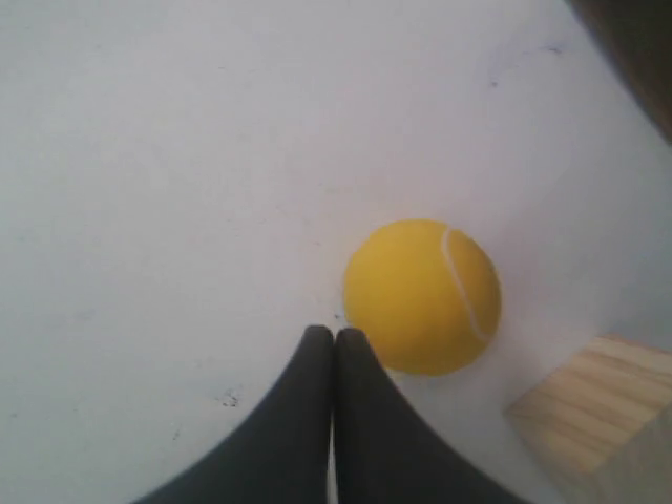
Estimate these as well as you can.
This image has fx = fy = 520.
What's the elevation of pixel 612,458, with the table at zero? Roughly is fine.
Its height is 6 centimeters.
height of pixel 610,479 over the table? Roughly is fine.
It's 6 centimeters up.
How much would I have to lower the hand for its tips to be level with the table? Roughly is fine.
The drop is 10 centimeters.
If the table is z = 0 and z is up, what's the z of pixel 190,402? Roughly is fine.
Its height is 0 centimeters.
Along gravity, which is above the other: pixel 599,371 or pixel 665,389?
Pixel 665,389 is higher.
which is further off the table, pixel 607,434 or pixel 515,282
It's pixel 607,434.
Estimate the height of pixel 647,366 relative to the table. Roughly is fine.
It's 4 centimeters up.
